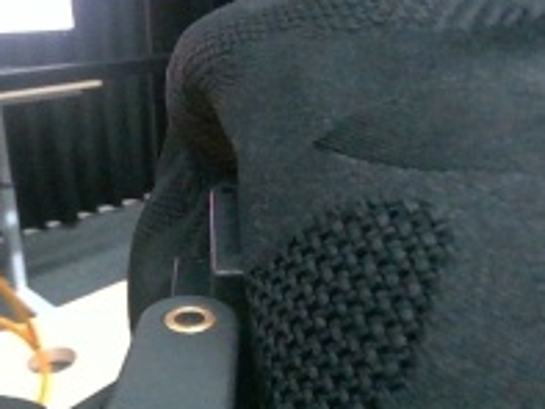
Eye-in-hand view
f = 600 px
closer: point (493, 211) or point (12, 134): point (493, 211)
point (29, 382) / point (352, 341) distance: 53.3cm
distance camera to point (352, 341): 7.0cm
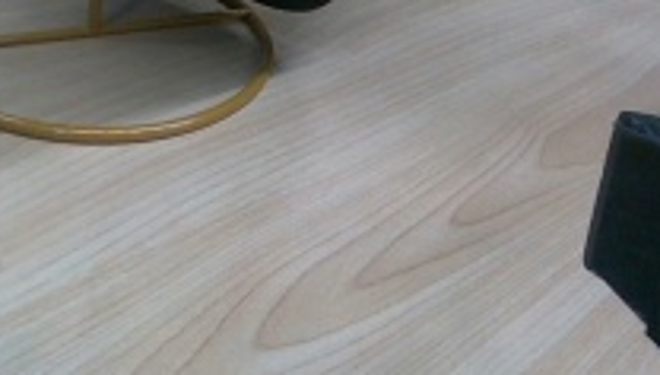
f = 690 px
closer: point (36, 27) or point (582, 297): point (582, 297)
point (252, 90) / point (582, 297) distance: 13.7cm
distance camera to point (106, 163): 23.1cm
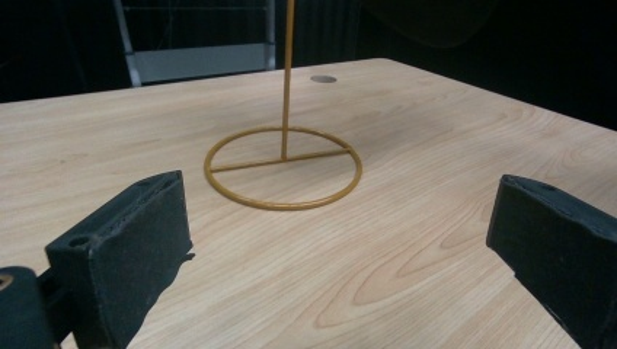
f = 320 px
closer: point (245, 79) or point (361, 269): point (361, 269)
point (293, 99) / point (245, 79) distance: 12.9cm
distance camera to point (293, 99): 49.6cm
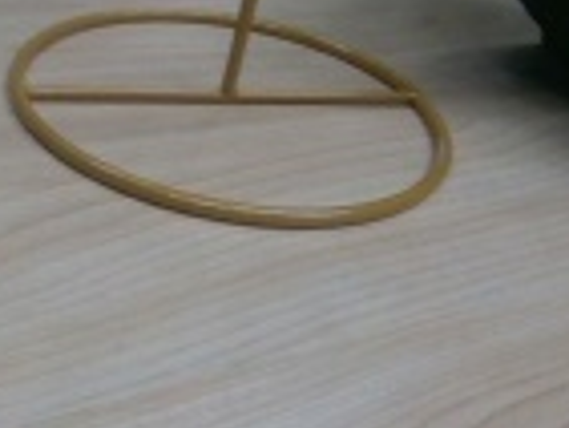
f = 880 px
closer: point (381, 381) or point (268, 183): point (381, 381)
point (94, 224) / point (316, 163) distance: 8.8cm
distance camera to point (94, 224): 24.7cm
